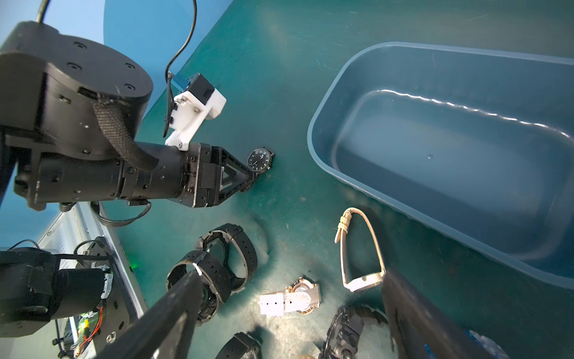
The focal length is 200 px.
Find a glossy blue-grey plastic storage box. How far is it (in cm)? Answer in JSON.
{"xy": [443, 127], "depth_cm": 23.8}
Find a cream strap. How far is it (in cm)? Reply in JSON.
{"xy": [371, 279], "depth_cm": 18.7}
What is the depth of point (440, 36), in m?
0.29
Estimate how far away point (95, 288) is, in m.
0.32
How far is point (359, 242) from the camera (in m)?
0.23
